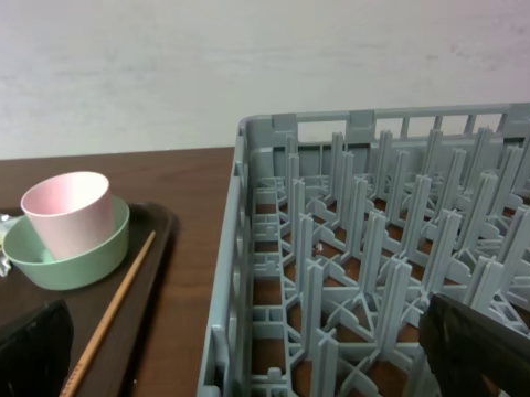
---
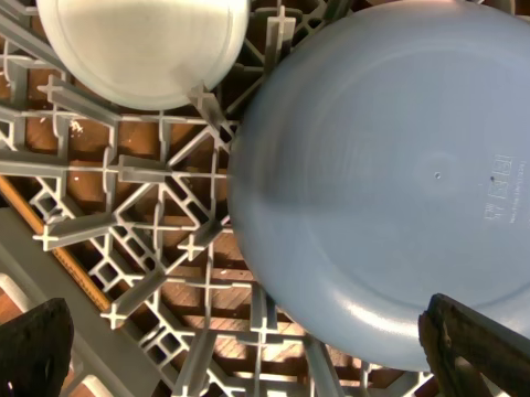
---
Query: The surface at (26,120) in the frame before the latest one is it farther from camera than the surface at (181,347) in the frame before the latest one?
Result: yes
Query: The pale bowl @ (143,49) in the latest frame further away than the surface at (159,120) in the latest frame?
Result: no
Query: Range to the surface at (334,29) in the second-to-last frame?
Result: Relative to the camera, the surface at (334,29) in the second-to-last frame sits at a depth of 52.9cm.
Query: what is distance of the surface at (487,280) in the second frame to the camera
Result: Measured from the camera, the surface at (487,280) in the second frame is 16.1cm away.
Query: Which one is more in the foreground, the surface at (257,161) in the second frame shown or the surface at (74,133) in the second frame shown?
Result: Of the two, the surface at (257,161) in the second frame shown and the surface at (74,133) in the second frame shown, the one nearest the camera is the surface at (257,161) in the second frame shown.
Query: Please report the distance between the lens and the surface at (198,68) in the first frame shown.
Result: In camera coordinates, the surface at (198,68) in the first frame shown has a depth of 55.0cm.
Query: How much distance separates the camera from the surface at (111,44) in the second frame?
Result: The range from the camera to the surface at (111,44) in the second frame is 16.8cm.
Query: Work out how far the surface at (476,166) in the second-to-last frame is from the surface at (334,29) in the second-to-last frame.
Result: Between the surface at (476,166) in the second-to-last frame and the surface at (334,29) in the second-to-last frame, the distance is 27.4cm.
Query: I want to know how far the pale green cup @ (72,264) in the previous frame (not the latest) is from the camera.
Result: The photo places the pale green cup @ (72,264) in the previous frame (not the latest) at a depth of 30.2cm.
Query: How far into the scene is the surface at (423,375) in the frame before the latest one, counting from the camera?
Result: Along the camera's viewing axis, the surface at (423,375) in the frame before the latest one is 21.9cm out.
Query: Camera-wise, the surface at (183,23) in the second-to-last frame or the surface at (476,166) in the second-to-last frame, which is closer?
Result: Of the two, the surface at (183,23) in the second-to-last frame and the surface at (476,166) in the second-to-last frame, the one nearest the camera is the surface at (476,166) in the second-to-last frame.
